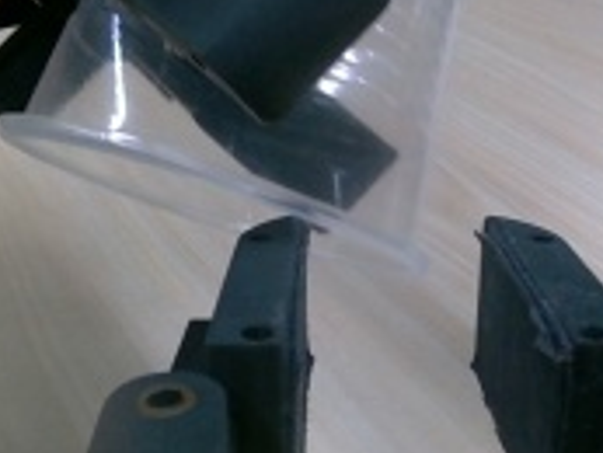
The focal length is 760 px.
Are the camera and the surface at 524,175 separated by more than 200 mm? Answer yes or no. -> yes
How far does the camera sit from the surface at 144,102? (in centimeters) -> 11.6 cm
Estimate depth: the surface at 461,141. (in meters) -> 0.349 m
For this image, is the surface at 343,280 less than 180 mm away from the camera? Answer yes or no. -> no
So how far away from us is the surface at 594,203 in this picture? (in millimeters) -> 306 mm
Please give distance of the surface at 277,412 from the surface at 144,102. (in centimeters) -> 5.9 cm
